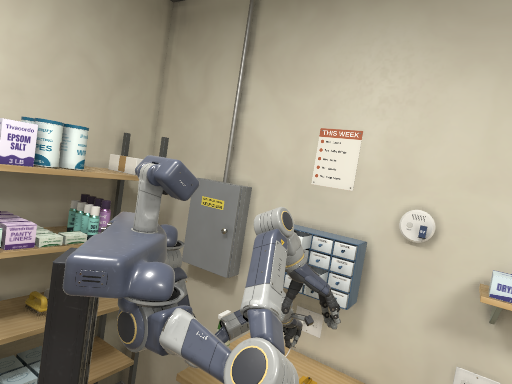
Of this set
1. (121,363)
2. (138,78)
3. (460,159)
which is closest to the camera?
(460,159)

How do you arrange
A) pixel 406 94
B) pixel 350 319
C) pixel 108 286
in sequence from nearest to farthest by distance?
pixel 108 286
pixel 406 94
pixel 350 319

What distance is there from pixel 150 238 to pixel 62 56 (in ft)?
4.730

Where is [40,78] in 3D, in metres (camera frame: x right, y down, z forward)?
(-1.068, -0.562, 1.683)

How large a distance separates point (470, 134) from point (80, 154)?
1.645 meters

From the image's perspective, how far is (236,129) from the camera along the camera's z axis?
1954 mm

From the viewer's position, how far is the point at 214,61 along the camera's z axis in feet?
6.754

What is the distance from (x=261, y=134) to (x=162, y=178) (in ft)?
3.648

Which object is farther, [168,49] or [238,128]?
[168,49]

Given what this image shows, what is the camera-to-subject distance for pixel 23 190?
5.585 feet

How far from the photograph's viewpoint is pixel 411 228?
1.411 m

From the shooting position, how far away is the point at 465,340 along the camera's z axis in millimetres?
1326

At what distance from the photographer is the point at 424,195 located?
1.420 meters

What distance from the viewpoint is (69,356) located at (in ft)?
2.687

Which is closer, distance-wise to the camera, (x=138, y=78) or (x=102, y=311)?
(x=102, y=311)

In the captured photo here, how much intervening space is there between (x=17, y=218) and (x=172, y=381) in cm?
138.6

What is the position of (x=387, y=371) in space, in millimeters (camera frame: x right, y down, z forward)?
(571, 779, 1476)

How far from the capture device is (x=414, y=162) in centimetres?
144.4

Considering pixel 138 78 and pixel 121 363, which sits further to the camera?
pixel 138 78

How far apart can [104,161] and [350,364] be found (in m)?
1.730

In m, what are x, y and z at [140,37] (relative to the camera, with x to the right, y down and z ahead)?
(-0.716, -0.958, 2.107)

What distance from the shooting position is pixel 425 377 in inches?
54.98

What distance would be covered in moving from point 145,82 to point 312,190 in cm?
131.3
